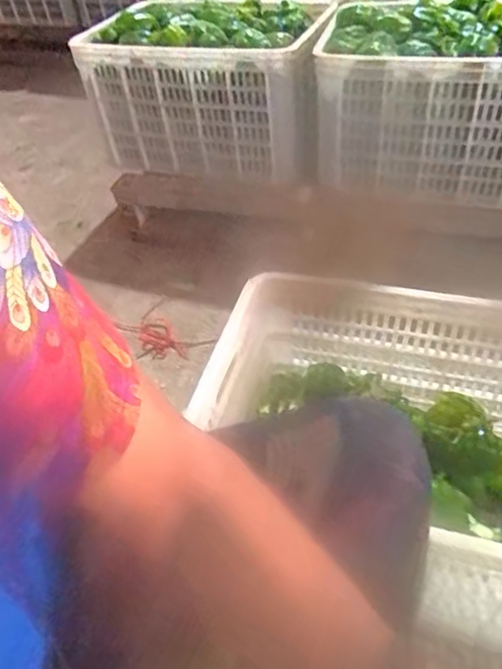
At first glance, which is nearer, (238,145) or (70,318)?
(70,318)

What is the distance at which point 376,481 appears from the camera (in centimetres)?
40.3

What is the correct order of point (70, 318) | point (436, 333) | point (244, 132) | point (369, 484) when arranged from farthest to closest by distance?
1. point (244, 132)
2. point (436, 333)
3. point (369, 484)
4. point (70, 318)

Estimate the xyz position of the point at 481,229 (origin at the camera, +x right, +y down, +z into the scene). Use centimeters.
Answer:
(47.3, -21.6, 112.6)

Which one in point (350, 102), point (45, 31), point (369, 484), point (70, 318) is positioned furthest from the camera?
point (45, 31)

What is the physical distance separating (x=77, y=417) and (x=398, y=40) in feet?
3.192

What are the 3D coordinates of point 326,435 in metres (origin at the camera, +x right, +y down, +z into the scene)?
(0.057, 0.076, 0.411)

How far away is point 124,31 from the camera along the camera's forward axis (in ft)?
3.637

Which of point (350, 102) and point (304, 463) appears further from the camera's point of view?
point (350, 102)

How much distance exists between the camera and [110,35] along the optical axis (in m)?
1.109

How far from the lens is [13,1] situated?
78.98 inches

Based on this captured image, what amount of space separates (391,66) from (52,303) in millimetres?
902

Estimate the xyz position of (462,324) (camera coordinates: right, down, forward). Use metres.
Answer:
(0.293, -0.013, 0.758)

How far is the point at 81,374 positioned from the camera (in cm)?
25.9

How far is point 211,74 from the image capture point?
1.061 metres

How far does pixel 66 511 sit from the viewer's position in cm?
27.0

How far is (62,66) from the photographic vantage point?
6.720 feet

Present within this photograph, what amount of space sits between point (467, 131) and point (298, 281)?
1.472ft

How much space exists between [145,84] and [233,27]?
0.691 feet

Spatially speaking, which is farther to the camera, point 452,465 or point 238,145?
point 238,145

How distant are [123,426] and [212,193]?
3.575ft

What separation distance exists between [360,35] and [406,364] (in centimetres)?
60.8

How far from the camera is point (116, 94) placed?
3.922 feet
